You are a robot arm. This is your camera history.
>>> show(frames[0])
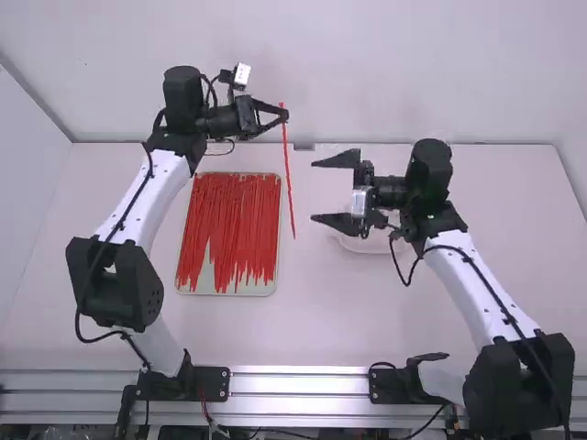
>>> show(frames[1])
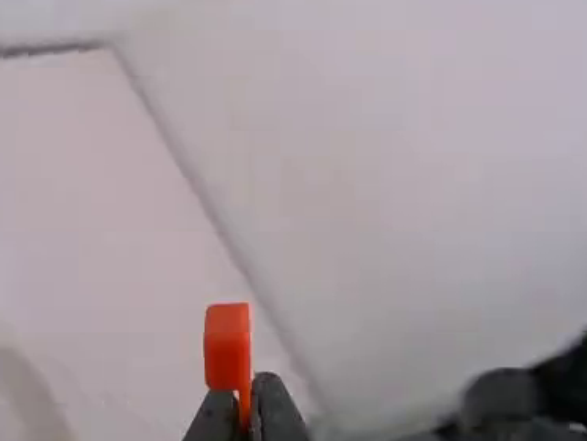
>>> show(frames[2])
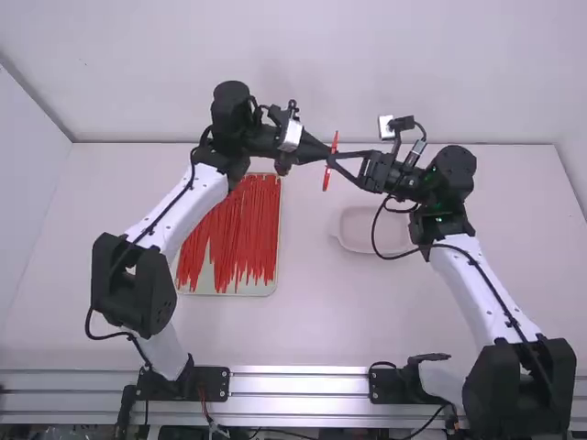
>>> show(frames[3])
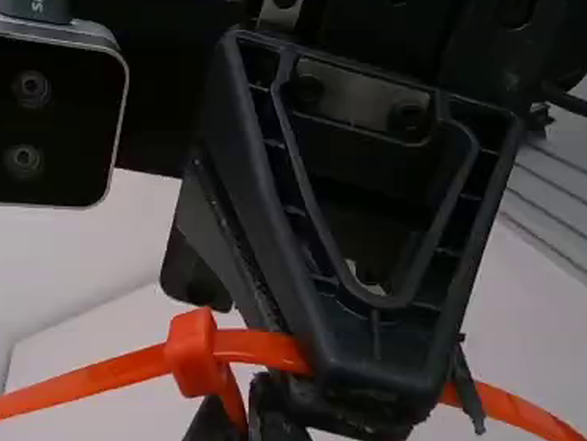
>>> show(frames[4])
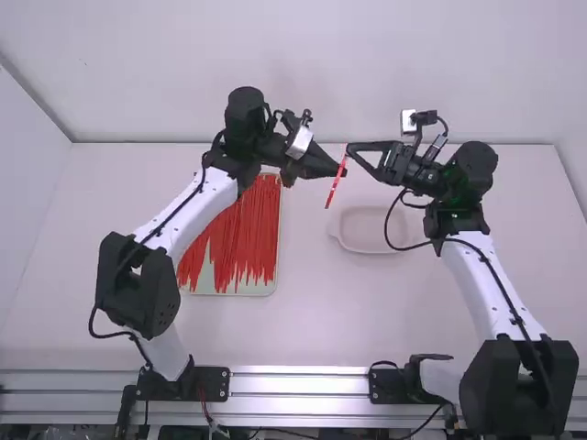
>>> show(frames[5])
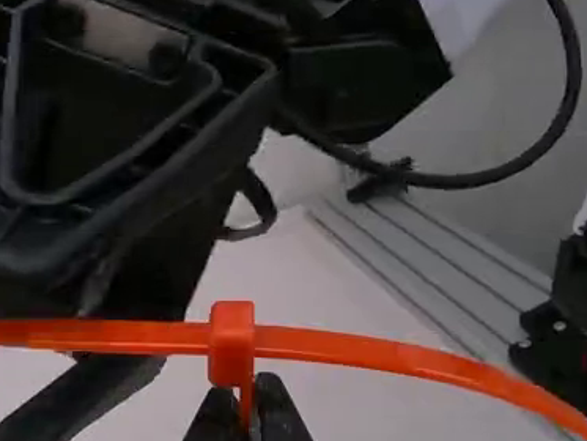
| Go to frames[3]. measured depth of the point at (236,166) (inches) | 4 |
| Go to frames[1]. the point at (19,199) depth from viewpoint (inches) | 24 |
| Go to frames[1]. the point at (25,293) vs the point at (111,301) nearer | point at (25,293) |
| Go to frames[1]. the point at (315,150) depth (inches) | 37 |
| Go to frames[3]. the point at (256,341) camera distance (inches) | 3 |
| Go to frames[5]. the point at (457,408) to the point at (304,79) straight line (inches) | 17 |
